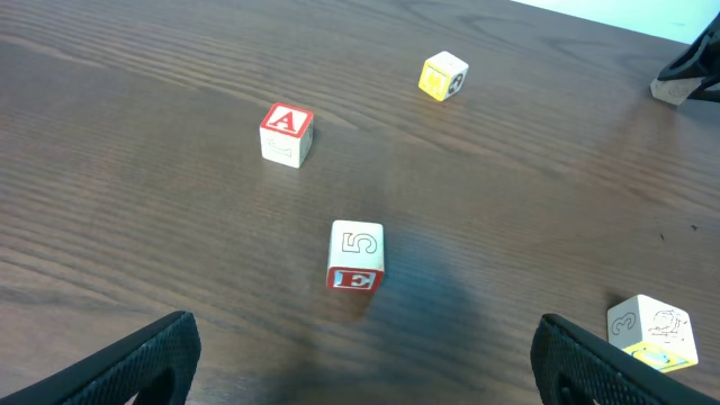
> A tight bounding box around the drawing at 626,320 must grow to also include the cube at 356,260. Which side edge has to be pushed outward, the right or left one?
left
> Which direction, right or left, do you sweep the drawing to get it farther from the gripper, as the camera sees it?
right
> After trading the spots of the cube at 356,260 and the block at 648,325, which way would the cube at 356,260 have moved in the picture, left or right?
right
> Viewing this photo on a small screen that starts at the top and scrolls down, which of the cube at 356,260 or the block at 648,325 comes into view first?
the cube
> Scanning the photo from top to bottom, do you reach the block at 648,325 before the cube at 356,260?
no
